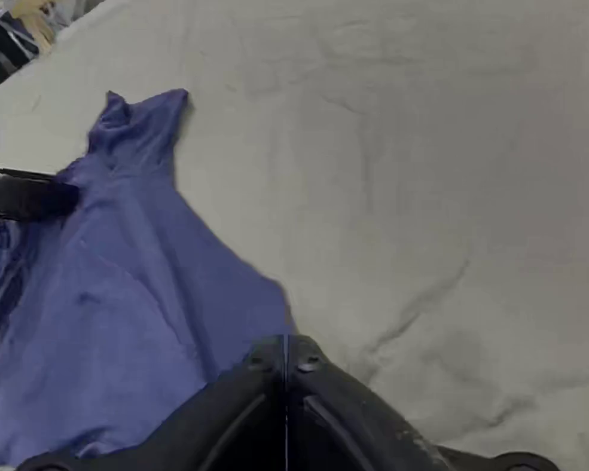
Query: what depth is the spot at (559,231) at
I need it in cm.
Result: 18.9 cm
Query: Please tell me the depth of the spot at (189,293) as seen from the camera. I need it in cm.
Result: 23.3 cm
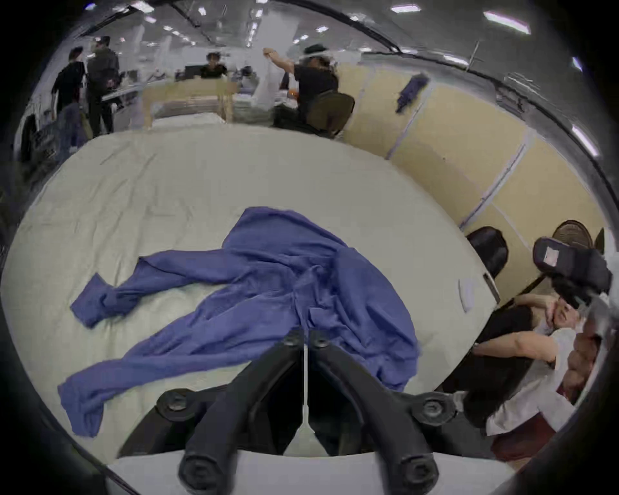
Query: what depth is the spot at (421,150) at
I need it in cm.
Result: 131.5 cm
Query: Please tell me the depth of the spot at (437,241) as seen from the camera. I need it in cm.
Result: 56.3 cm
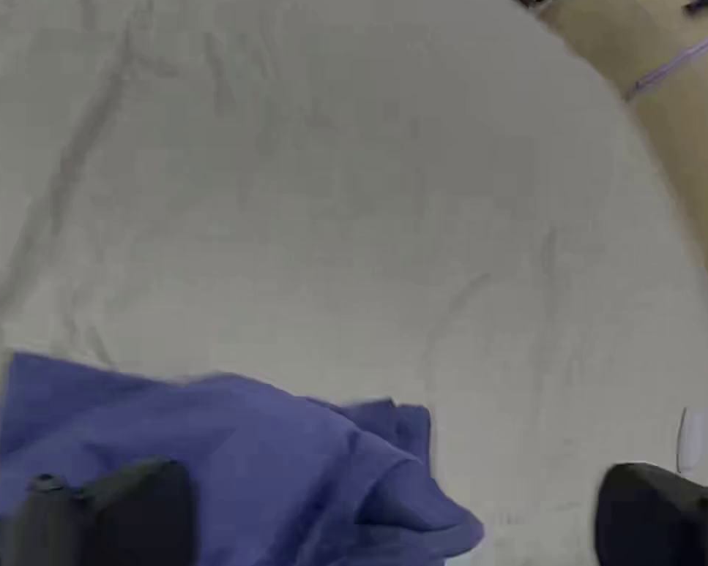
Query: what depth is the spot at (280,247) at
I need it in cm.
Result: 30.1 cm
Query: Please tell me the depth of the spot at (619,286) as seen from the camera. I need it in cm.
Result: 53.3 cm
